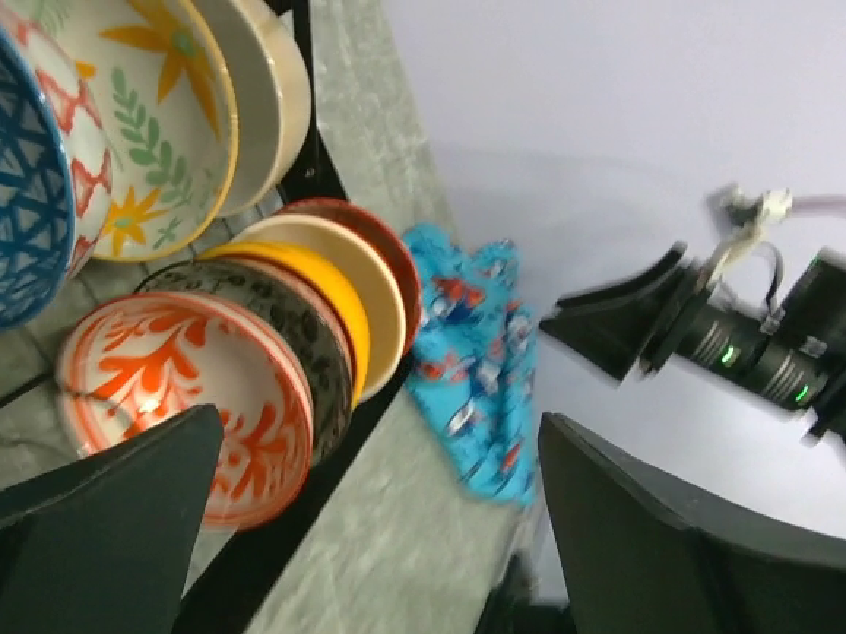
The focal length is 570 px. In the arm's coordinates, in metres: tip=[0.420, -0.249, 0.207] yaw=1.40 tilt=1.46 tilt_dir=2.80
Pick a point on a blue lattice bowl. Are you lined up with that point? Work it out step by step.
Blue lattice bowl: pixel (5, 205)
Going straight down, the gripper lands at: (21, 505)
Gap right in the image ≈ -0.059 m
Gap up in the image ≈ 0.100 m
Image right, in the arm's axes = (cos(yaw), sin(yaw)) = (cos(1.40), sin(1.40)) = (0.170, 0.985)
Image up, in the arm's axes = (-sin(yaw), cos(yaw)) = (-0.985, 0.170)
Move = gap right × image right + gap up × image up = -0.059 × (0.170, 0.985) + 0.100 × (-0.985, 0.170) = (-0.109, -0.041) m
Target = tip + move = (0.420, -0.249) + (-0.109, -0.041) = (0.311, -0.290) m
Distance to move = √((-0.109)² + (-0.041)²) = 0.116 m
Lined up (within 0.02 m)? 0.116 ≥ 0.02, so no
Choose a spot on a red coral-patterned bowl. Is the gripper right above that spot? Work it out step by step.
Red coral-patterned bowl: pixel (155, 354)
Going straight down, the gripper lands at: (21, 505)
Gap right in the image ≈ 0.025 m
Gap up in the image ≈ 0.074 m
Image right, in the arm's axes = (cos(yaw), sin(yaw)) = (cos(1.40), sin(1.40)) = (0.170, 0.985)
Image up, in the arm's axes = (-sin(yaw), cos(yaw)) = (-0.985, 0.170)
Move = gap right × image right + gap up × image up = 0.025 × (0.170, 0.985) + 0.074 × (-0.985, 0.170) = (-0.069, 0.037) m
Target = tip + move = (0.420, -0.249) + (-0.069, 0.037) = (0.351, -0.212) m
Distance to move = √((-0.069)² + 0.037²) = 0.078 m
Lined up (within 0.02 m)? 0.078 ≥ 0.02, so no
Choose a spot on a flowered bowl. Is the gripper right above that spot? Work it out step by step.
Flowered bowl: pixel (148, 57)
Going straight down, the gripper lands at: (21, 505)
Gap right in the image ≈ -0.040 m, after correcting for the viewing angle (in raw pixels, the point is right of the landing spot)
Gap up in the image ≈ 0.187 m
Image right, in the arm's axes = (cos(yaw), sin(yaw)) = (cos(1.40), sin(1.40)) = (0.170, 0.985)
Image up, in the arm's axes = (-sin(yaw), cos(yaw)) = (-0.985, 0.170)
Move = gap right × image right + gap up × image up = -0.040 × (0.170, 0.985) + 0.187 × (-0.985, 0.170) = (-0.191, -0.008) m
Target = tip + move = (0.420, -0.249) + (-0.191, -0.008) = (0.229, -0.257) m
Distance to move = √((-0.191)² + (-0.008)²) = 0.191 m
Lined up (within 0.02 m)? 0.191 ≥ 0.02, so no
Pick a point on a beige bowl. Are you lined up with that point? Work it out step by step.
Beige bowl: pixel (259, 47)
Going straight down, the gripper lands at: (21, 505)
Gap right in the image ≈ -0.019 m, after correcting for the viewing angle (in raw pixels, the point is right of the landing spot)
Gap up in the image ≈ 0.179 m
Image right, in the arm's axes = (cos(yaw), sin(yaw)) = (cos(1.40), sin(1.40)) = (0.170, 0.985)
Image up, in the arm's axes = (-sin(yaw), cos(yaw)) = (-0.985, 0.170)
Move = gap right × image right + gap up × image up = -0.019 × (0.170, 0.985) + 0.179 × (-0.985, 0.170) = (-0.180, 0.012) m
Target = tip + move = (0.420, -0.249) + (-0.180, 0.012) = (0.240, -0.237) m
Distance to move = √((-0.180)² + 0.012²) = 0.180 m
Lined up (within 0.02 m)? 0.180 ≥ 0.02, so no
